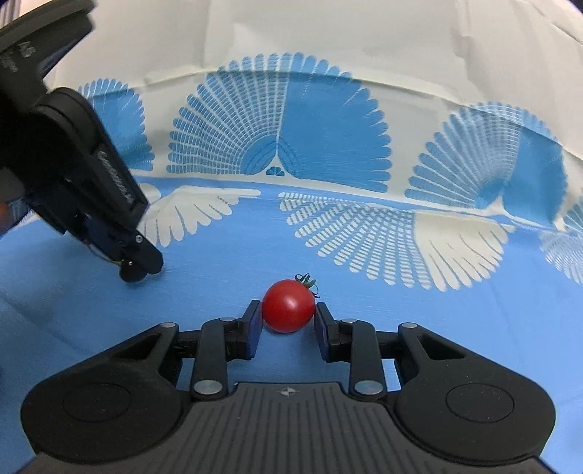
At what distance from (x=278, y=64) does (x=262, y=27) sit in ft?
0.183

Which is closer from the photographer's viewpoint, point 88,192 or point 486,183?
point 88,192

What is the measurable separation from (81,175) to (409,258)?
0.776 ft

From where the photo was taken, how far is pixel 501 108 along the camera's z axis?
231 mm

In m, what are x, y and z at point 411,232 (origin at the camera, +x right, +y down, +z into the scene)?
(0.119, -0.011, 0.248)

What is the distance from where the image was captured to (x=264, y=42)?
0.253 meters

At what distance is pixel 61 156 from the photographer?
8.5cm

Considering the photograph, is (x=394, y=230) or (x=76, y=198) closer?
(x=76, y=198)

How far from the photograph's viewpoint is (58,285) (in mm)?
190

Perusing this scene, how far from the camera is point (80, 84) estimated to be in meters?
0.284

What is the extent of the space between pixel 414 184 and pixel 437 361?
0.904ft

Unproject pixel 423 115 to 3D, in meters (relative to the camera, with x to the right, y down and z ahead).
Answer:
(0.156, -0.148, 0.262)

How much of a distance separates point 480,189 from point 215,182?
335 millimetres

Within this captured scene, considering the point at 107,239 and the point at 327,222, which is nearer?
the point at 107,239

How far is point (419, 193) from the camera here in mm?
296

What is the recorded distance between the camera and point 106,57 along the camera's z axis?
0.881ft

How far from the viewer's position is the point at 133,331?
161 mm

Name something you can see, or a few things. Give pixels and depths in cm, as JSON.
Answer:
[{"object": "red cherry tomato", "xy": [289, 305], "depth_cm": 13.5}]
